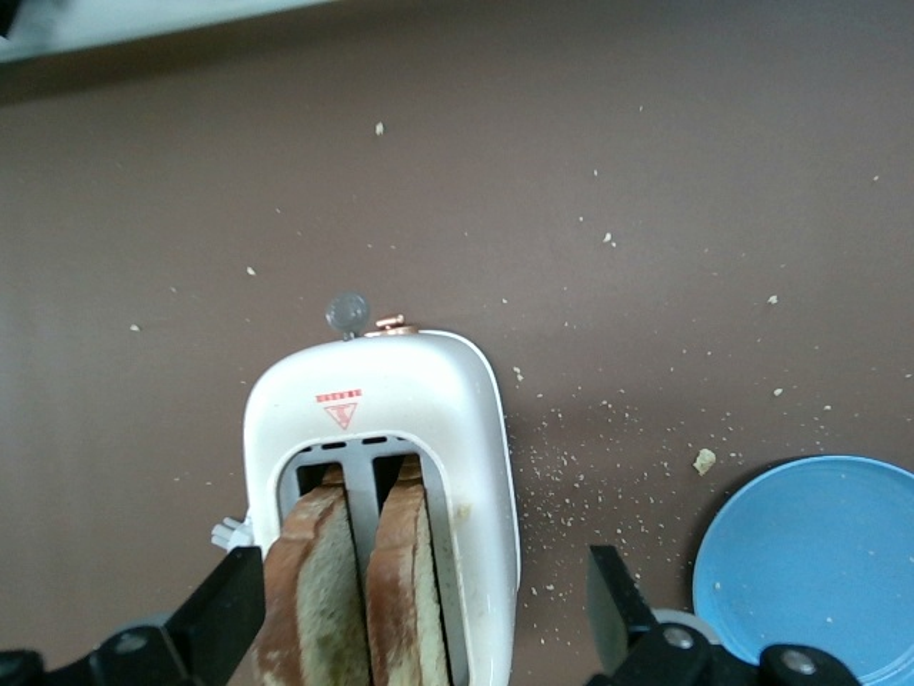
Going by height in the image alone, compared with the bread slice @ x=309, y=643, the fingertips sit higher.
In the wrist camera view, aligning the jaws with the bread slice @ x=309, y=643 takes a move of 53 millimeters left and 65 millimeters down.
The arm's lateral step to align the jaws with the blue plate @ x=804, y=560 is 265 millimeters right.
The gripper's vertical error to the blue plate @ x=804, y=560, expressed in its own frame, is 116 millimeters down.
